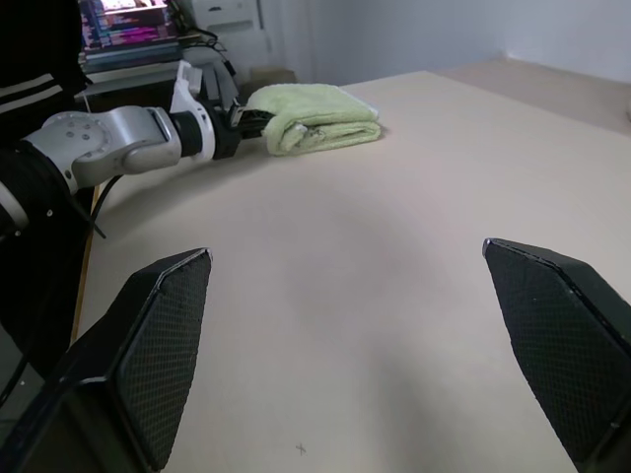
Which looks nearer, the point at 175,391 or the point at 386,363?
the point at 175,391

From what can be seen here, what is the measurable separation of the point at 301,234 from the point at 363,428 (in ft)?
0.568

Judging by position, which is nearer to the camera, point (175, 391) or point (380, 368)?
point (175, 391)

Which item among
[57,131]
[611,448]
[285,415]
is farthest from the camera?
[57,131]

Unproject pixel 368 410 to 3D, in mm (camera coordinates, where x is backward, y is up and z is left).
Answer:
(-198, -89, -29)

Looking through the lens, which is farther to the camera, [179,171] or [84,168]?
[179,171]

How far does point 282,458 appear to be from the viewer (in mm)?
184

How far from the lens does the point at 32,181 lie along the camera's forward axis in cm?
29.9

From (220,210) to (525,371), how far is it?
334 mm

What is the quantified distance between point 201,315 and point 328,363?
0.148m

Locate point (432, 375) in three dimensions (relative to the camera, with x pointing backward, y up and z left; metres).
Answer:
(-0.209, -0.075, -0.066)

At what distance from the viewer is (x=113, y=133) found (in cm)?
35.1

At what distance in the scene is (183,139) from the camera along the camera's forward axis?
39.4 centimetres

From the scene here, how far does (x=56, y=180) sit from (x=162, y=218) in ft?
0.314

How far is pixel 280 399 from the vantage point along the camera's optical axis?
21.0cm

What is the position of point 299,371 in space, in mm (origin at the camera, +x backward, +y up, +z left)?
(-223, -77, 7)

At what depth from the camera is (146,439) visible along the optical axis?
62 mm

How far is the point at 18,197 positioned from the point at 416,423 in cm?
31.6

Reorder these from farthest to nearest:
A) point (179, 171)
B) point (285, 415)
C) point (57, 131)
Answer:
point (179, 171), point (57, 131), point (285, 415)

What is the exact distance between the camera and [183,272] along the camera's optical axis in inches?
3.25

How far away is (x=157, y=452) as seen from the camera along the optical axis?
0.215 ft

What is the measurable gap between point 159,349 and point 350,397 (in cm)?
15.9

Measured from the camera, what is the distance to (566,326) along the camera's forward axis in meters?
0.069
